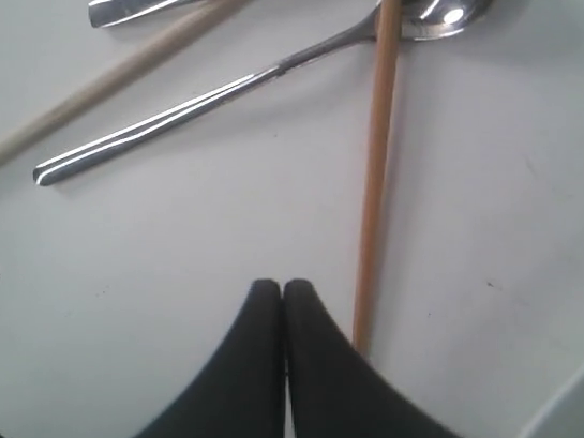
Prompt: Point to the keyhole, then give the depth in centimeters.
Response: I can't find the keyhole in this picture.

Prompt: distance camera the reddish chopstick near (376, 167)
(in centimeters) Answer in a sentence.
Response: The reddish chopstick near (376, 167) appears at a camera distance of 20.8 cm.

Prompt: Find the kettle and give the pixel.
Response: I can't spot any kettle.

